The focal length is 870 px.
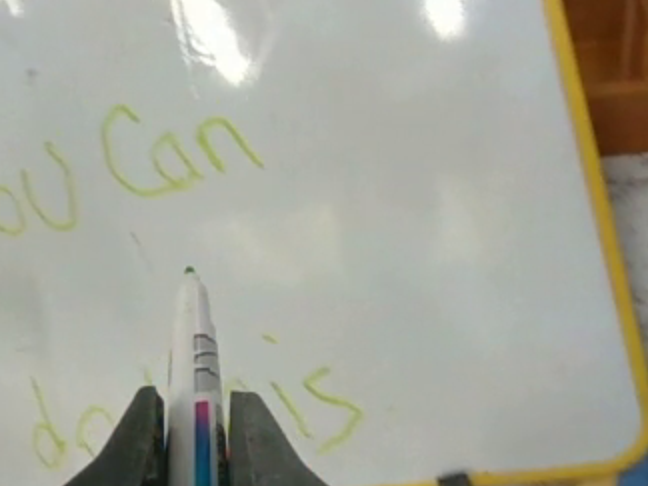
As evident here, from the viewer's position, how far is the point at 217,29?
1.125 feet

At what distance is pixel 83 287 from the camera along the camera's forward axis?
39.7cm

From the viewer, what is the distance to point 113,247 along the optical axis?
0.385 meters

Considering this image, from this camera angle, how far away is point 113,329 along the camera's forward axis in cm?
40.0

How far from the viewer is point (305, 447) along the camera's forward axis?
1.298 ft

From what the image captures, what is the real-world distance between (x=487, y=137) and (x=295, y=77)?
2.98 inches

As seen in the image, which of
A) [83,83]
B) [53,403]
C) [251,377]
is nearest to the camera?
[83,83]

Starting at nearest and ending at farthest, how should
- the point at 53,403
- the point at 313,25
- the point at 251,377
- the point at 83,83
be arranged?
the point at 313,25 → the point at 83,83 → the point at 251,377 → the point at 53,403

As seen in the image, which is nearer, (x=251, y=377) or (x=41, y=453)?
(x=251, y=377)

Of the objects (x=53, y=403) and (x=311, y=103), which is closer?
(x=311, y=103)

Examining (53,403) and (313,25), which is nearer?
(313,25)

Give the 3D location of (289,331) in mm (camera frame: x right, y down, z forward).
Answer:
(-16, 39, 379)

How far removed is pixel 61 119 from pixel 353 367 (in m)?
0.167

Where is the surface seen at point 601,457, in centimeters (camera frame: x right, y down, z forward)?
(11.1, 8.8, 36.4)

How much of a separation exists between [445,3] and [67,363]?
0.788 feet

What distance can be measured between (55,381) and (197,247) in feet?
0.372

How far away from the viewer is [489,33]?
32.1 cm

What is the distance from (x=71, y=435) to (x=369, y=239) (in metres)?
0.192

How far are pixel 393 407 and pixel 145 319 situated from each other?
119 mm

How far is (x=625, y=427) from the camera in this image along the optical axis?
35.7 cm

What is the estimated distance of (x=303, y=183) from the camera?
1.165ft

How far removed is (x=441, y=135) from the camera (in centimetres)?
33.6

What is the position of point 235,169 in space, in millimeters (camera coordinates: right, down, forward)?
(-38, -30, 360)
